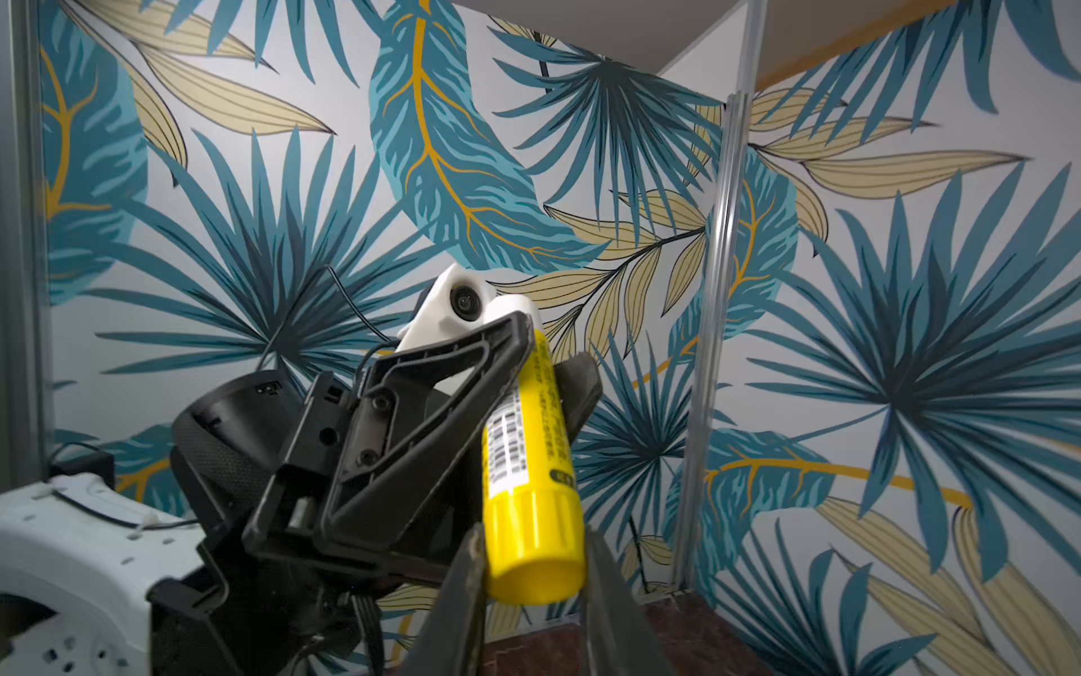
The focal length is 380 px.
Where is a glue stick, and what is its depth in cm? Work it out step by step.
Position in the image: (530, 445)
Edges: (482, 471), (572, 464)
Span in pixels = sqrt((572 - 482)^2 + (471 - 464)^2) = 90 px
Physical span: about 2.3 cm
Depth = focal length * physical span / span in pixels = 380 * 2.3 / 90 = 9.7 cm
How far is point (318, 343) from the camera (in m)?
0.548
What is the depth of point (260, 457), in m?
0.184
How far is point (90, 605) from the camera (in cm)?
21.0
